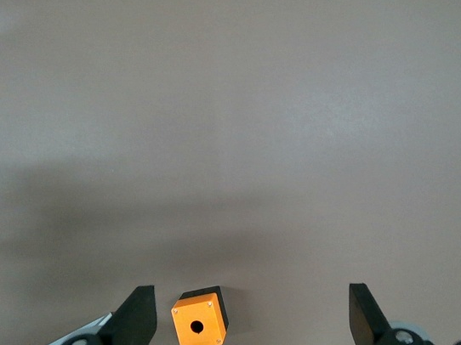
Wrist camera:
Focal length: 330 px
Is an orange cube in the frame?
yes
